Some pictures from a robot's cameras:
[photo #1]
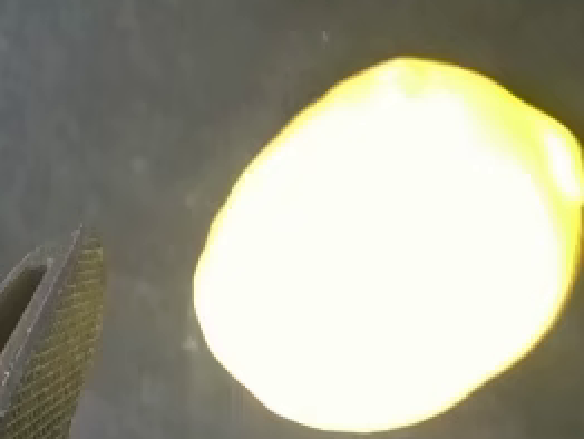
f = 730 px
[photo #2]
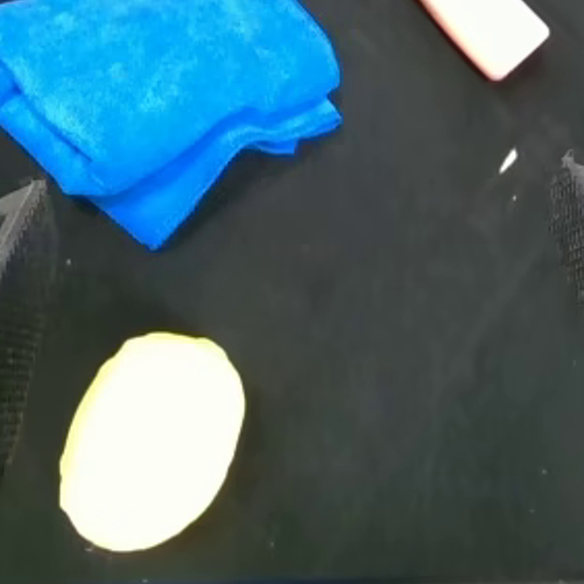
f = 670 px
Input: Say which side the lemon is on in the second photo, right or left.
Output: Left.
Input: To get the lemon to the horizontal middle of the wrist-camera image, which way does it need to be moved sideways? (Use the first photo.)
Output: Left.
